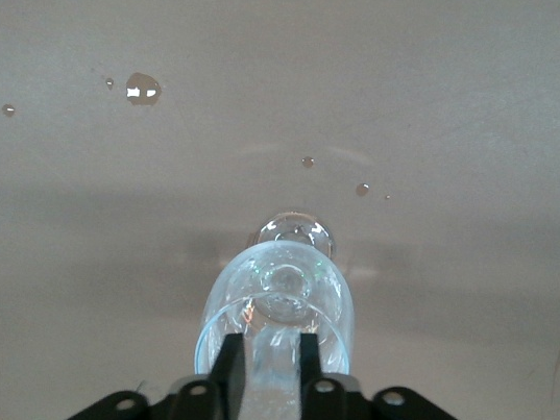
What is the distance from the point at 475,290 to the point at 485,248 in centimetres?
3.8

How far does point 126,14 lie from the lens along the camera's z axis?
34.2 centimetres

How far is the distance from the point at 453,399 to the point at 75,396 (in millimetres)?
358

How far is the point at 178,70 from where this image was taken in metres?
0.34

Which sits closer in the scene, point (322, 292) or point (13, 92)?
point (322, 292)

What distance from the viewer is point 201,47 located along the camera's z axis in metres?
0.34

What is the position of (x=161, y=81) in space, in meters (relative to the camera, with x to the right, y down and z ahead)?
(-0.101, -0.110, 0.347)

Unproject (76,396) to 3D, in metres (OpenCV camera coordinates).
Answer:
(-0.196, 0.180, 0.395)

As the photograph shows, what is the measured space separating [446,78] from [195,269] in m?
0.27

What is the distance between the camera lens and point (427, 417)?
0.10 m

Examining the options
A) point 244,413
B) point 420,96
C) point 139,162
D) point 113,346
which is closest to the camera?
point 244,413

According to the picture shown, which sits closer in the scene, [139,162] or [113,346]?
[139,162]

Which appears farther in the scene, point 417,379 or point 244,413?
point 417,379

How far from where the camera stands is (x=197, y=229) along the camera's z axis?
0.36 m

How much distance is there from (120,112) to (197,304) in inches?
7.23

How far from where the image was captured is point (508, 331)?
350mm

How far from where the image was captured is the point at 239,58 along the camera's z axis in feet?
1.11

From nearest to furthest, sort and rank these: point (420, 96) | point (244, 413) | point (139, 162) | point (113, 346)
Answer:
1. point (244, 413)
2. point (420, 96)
3. point (139, 162)
4. point (113, 346)

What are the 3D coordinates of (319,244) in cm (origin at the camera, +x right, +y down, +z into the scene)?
(3.5, 3.0, 35.3)

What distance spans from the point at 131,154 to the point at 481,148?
0.985 feet

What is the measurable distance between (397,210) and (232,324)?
19.7 cm

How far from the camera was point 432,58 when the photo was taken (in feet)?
1.07

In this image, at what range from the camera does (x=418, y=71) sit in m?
0.33
